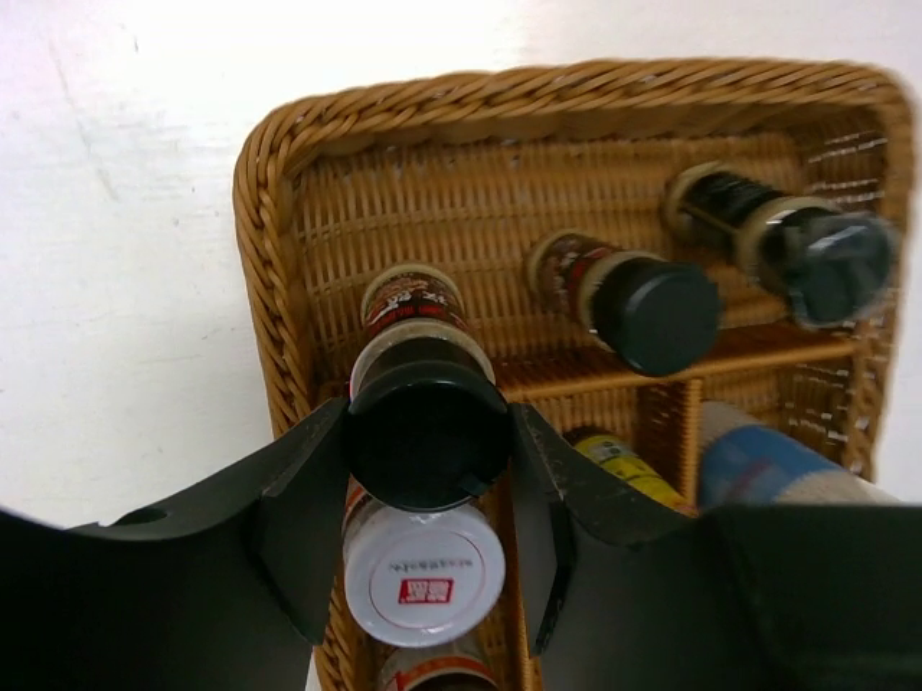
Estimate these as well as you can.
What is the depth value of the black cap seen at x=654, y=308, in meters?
I'd say 0.187 m.
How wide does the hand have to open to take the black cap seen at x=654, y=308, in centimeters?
Looks like 4.2 cm.
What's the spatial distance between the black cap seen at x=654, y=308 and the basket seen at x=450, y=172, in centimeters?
Roughly 12.6 cm.
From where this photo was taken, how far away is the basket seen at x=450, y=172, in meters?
The basket seen at x=450, y=172 sits about 0.267 m away.
